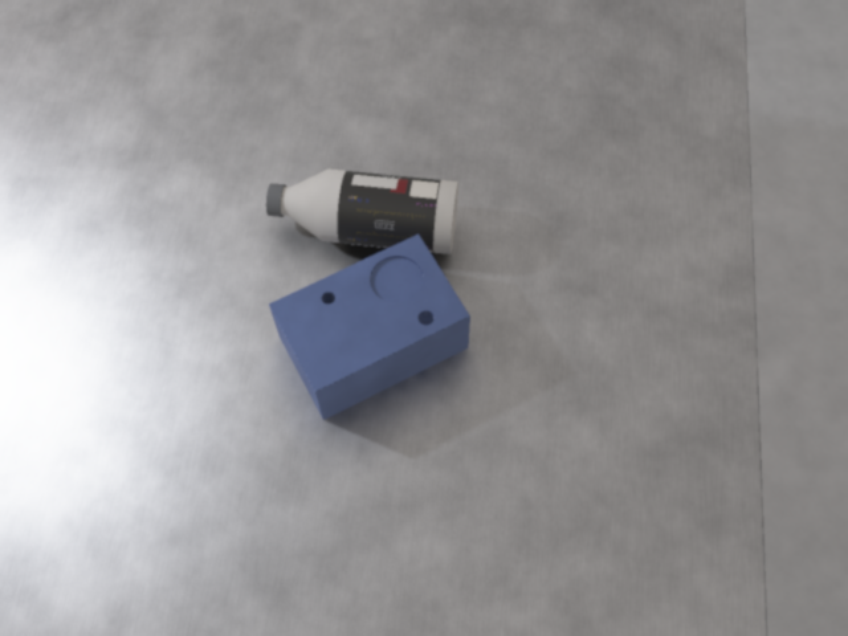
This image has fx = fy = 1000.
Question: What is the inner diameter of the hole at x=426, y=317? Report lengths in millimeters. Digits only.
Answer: 14

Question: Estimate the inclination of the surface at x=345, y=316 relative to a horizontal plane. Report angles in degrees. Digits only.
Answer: 0

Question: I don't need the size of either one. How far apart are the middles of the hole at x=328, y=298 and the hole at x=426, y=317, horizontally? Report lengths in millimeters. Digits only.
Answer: 84

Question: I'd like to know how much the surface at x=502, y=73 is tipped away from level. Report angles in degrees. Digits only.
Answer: 0

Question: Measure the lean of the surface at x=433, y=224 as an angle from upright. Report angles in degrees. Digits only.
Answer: 44

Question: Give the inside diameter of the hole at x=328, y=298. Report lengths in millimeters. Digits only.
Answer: 12

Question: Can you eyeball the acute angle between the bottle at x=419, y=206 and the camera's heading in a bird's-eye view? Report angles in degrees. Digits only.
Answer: 81

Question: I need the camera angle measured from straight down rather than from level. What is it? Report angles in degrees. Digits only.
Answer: 27

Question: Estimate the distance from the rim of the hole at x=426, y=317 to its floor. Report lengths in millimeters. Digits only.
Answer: 8

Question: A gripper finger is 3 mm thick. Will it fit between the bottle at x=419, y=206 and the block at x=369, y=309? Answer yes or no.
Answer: Yes

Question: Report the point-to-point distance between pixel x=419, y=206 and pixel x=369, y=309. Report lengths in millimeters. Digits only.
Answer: 109

